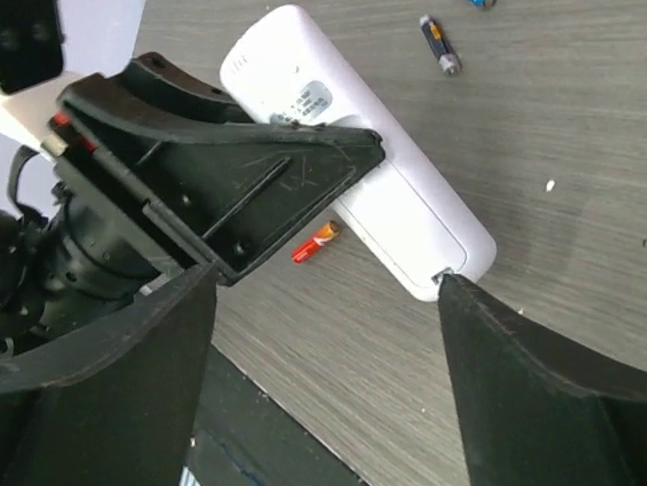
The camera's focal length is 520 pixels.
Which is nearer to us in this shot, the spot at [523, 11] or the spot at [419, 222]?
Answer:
the spot at [419, 222]
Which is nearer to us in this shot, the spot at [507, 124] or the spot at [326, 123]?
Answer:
the spot at [326, 123]
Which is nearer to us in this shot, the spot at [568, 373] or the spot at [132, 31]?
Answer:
the spot at [568, 373]
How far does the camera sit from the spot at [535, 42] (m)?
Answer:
0.254 meters
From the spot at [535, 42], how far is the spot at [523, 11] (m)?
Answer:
0.020 meters
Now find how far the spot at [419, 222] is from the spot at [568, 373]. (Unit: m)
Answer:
0.137 meters
